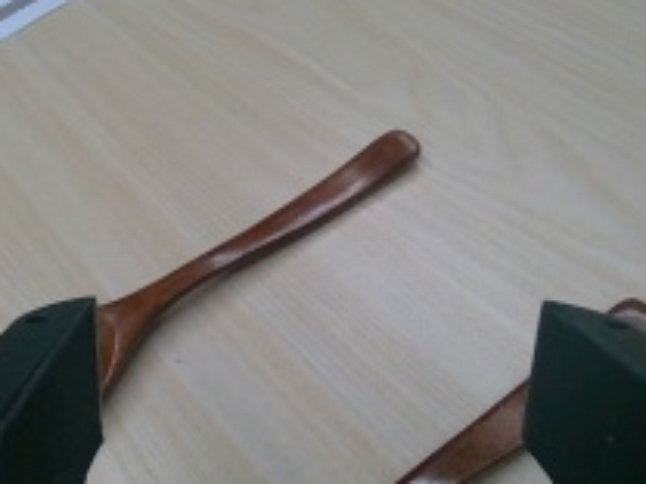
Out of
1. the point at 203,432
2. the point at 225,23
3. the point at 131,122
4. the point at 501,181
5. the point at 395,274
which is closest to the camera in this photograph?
the point at 203,432

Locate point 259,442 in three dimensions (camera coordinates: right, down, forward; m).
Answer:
(-0.018, 0.055, 0.181)

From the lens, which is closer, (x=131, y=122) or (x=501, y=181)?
(x=501, y=181)

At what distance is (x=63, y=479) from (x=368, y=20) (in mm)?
252

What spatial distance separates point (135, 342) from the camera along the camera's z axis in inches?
7.64

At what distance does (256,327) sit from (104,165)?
96mm

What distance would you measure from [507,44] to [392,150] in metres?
0.076

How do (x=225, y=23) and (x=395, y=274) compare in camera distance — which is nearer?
(x=395, y=274)

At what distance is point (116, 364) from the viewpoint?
189mm

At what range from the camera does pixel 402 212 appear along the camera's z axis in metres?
0.227

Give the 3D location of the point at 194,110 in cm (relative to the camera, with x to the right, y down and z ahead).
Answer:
(-5.1, -5.2, 26.7)

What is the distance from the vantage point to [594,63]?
0.264 m

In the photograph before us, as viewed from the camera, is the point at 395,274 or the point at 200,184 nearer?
the point at 395,274

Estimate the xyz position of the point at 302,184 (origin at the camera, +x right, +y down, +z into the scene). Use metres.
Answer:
(-0.008, -0.020, 0.238)

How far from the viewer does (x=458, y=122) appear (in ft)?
0.824

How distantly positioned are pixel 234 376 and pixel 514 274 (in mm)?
89

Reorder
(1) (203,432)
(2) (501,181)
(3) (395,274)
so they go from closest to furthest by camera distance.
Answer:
1. (1) (203,432)
2. (3) (395,274)
3. (2) (501,181)

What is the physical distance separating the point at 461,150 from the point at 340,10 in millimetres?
96

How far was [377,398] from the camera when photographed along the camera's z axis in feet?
0.612

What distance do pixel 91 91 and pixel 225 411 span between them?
0.161 meters

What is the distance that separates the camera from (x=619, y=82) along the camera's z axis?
0.258 metres

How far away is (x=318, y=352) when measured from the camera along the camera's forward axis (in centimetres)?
19.7

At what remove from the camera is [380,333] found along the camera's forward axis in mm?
199
